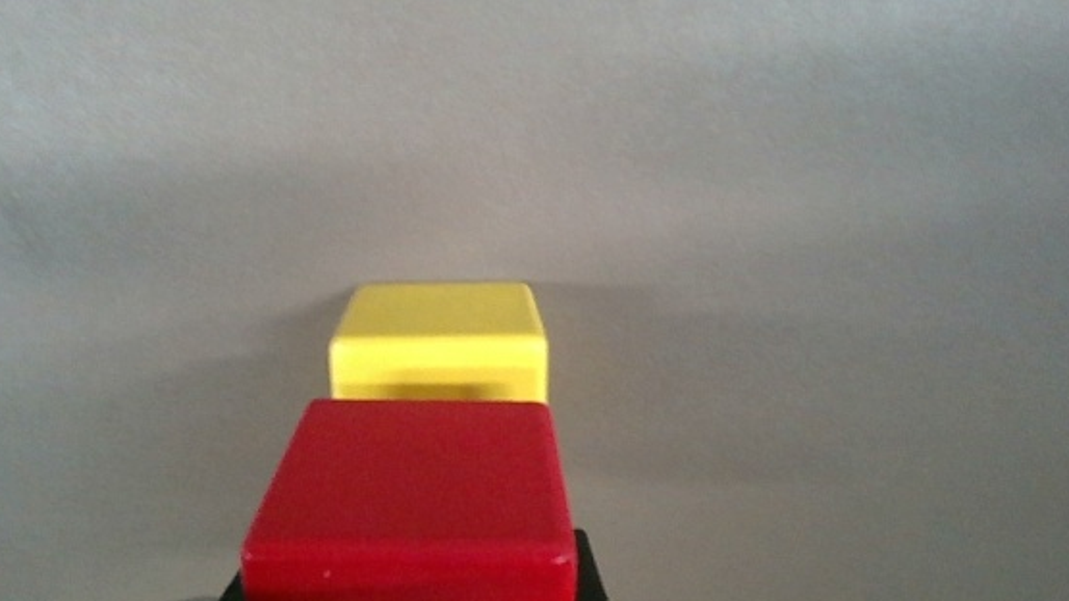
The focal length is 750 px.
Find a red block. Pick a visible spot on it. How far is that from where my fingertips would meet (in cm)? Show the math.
Where the fingertips would meet: at (425, 596), depth ≈ 16.4 cm
Red block: at (413, 557), depth ≈ 11.2 cm
Ahead = object depth − fingertip depth = 11.2 − 16.4 = -5.2 cm
Right of the fingertips ≈ 0.2 cm
Down from the fingertips ≈ -2.6 cm
Distance = √(ahead² + right² + down²) = √((-5.2)² + 0.2² + (-2.6)²) = 5.8 cm
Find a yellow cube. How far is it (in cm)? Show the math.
Position in the image: (409, 339)
Edge pixels: (334, 339), (546, 343)
Size in the image = √((546 − 334)² + (343 − 339)²) = 212 px
Real size ≈ 4.8 cm
Distance = focal length × real size / size in the image = 750 × 4.8 / 212 = 17.0 cm
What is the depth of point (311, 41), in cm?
20.3
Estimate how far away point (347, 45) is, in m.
0.203
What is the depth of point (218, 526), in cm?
24.8
